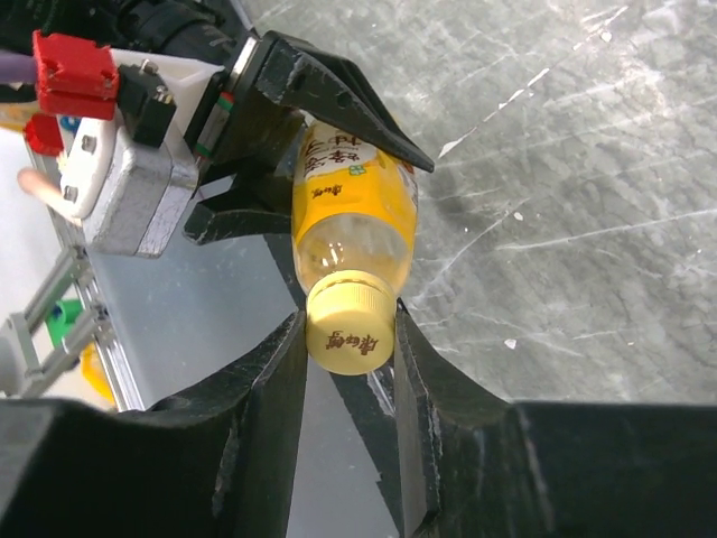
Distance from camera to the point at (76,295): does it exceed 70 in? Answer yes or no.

No

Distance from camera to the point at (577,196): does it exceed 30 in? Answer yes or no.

No

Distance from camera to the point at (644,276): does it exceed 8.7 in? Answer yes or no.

Yes

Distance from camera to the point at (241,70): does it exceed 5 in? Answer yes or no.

Yes

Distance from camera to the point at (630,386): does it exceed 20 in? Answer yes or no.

No

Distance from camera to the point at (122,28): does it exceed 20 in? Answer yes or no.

No

